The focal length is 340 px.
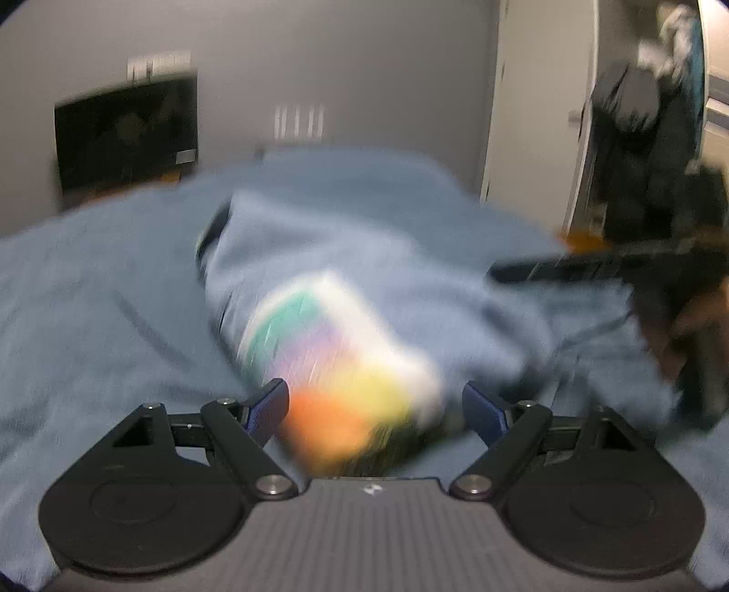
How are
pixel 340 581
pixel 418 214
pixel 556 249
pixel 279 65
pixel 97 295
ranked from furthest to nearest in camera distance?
1. pixel 279 65
2. pixel 418 214
3. pixel 556 249
4. pixel 97 295
5. pixel 340 581

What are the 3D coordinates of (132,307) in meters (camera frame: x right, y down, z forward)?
(-0.297, 0.003, 0.347)

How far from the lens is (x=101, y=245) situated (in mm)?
486

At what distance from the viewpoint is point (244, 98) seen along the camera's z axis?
4.841 ft

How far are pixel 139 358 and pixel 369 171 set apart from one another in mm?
730

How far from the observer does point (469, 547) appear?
0.043 metres

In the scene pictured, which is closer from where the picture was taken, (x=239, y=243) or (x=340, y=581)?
(x=340, y=581)

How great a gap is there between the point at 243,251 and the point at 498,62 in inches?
111.83

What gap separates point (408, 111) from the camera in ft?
6.578

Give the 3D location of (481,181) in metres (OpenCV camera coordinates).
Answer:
(0.941, -1.049, 2.613)

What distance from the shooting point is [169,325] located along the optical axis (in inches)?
12.99

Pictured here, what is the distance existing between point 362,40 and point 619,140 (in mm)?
1566

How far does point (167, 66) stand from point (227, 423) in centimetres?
194.4

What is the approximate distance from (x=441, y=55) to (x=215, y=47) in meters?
1.531

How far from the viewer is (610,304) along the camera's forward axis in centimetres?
41.9

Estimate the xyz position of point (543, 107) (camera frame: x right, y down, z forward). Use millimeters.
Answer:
(1234, -1409, 1868)

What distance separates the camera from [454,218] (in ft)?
2.187

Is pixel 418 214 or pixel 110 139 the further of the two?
pixel 110 139

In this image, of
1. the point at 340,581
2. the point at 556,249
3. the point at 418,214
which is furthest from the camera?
the point at 418,214

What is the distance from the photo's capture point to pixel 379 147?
202.7 centimetres

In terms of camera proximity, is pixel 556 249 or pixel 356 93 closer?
pixel 556 249

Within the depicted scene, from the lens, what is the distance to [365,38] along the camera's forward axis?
1606 millimetres

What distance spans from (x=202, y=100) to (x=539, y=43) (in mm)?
2304
